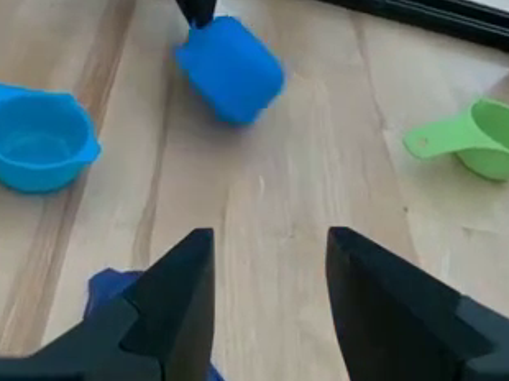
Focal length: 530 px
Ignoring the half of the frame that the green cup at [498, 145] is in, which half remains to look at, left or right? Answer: Left.
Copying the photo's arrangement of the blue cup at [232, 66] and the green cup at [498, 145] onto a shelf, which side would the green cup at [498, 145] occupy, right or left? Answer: Right.
